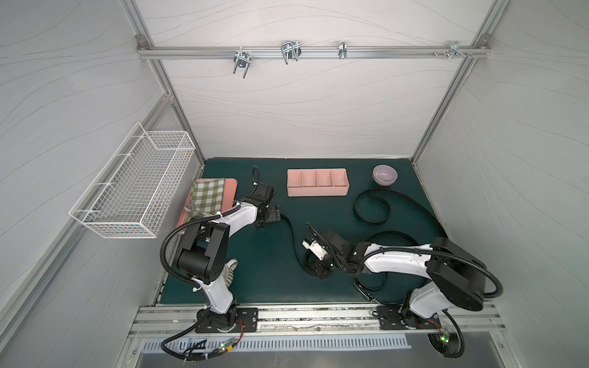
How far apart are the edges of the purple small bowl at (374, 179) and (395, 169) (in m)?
0.133
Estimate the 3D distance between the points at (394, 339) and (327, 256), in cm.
35.3
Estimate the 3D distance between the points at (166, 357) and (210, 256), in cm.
48.3
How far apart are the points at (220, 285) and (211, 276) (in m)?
0.127
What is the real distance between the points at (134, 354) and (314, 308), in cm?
57.4
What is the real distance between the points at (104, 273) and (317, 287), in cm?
65.6
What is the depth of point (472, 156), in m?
0.871
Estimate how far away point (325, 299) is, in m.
0.797
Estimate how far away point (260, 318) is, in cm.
76.4
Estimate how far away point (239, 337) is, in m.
0.719
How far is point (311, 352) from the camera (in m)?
0.697
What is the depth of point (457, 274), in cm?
44.9
